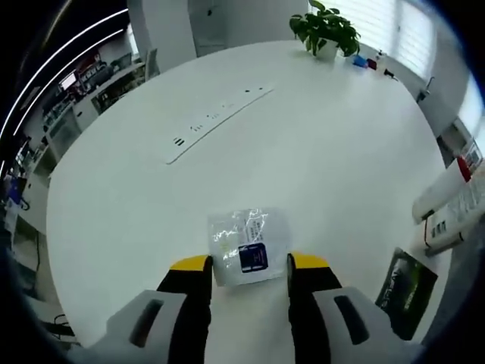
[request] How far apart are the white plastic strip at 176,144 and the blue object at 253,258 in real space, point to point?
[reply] 21.7 cm
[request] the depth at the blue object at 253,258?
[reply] 11.1 cm
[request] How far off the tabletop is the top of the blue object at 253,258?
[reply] 4.1 cm
